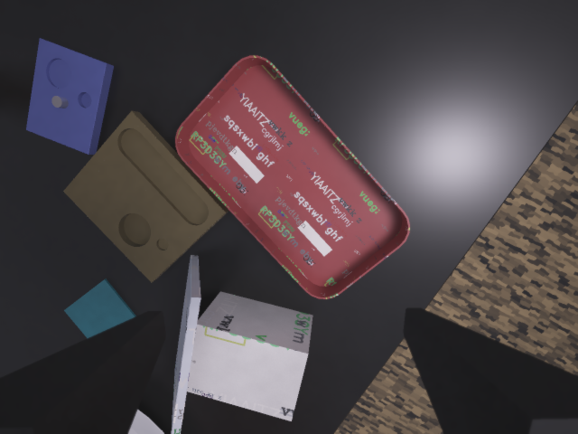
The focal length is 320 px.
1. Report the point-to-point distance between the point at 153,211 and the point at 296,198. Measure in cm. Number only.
14.6
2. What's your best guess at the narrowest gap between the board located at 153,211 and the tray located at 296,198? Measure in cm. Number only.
0.9
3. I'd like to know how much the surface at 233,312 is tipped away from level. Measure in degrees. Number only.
90
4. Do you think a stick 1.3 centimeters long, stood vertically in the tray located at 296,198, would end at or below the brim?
yes
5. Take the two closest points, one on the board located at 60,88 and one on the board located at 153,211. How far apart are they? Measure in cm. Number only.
0.6
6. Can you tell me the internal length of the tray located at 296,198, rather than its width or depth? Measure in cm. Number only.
21.2
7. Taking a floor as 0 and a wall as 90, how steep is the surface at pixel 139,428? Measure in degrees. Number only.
19
